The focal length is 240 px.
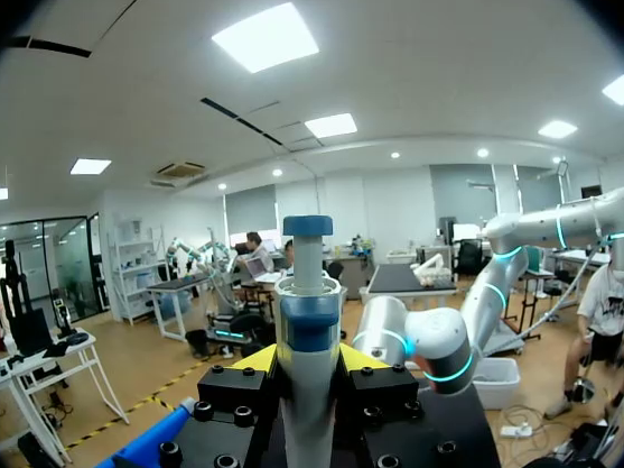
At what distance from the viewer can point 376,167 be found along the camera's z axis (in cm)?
512.4

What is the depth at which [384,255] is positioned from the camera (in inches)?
201.13

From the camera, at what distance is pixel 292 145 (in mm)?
3638

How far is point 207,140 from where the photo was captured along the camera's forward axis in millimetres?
2822

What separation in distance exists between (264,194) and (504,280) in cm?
592.2

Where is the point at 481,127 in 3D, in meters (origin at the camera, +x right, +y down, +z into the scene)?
(2.531, -1.672, 2.647)

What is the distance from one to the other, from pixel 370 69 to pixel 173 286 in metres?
3.348

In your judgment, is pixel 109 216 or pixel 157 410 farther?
pixel 109 216

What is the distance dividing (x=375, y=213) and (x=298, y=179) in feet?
6.475

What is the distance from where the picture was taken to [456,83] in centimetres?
173.8

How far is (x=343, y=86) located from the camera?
203.4 centimetres

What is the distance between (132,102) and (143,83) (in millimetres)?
306

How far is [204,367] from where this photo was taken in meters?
1.983

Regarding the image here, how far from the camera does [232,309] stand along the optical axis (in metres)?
2.771

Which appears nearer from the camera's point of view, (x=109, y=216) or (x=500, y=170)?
(x=109, y=216)

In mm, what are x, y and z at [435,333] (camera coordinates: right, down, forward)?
(190, 148, 306)

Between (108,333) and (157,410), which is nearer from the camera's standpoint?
(157,410)
